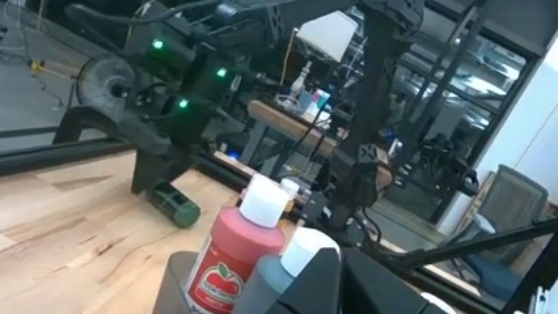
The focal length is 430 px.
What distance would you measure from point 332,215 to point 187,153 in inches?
11.61

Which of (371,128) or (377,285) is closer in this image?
(377,285)

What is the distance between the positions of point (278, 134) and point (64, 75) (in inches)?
103.52

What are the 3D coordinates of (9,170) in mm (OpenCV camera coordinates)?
(-294, 16, 483)

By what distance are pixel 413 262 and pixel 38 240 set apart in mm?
593

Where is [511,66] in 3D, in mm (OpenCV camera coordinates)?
(1955, -765, 3479)

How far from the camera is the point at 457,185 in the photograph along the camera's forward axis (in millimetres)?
1742

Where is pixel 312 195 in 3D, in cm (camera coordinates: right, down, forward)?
(6.2, 7.1, 77.2)

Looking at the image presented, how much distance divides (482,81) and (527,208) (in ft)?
4.113

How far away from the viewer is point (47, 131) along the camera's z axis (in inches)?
108.46

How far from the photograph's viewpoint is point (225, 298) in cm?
25.7

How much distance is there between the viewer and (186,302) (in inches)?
10.29

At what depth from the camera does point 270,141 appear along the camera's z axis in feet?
6.948

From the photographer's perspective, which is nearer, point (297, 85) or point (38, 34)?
point (297, 85)

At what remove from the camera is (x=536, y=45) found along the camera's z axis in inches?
135.47

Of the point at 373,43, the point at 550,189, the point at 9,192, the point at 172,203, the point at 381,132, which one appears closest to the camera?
the point at 9,192

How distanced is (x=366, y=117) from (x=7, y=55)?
3.902m

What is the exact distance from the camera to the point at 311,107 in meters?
2.282

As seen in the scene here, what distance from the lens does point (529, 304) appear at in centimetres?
66.5

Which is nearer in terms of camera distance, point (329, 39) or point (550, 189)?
point (329, 39)

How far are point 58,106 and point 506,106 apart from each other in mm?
3544

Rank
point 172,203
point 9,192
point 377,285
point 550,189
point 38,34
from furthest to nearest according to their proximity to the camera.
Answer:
point 38,34
point 550,189
point 172,203
point 9,192
point 377,285

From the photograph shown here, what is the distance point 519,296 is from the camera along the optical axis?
0.681m
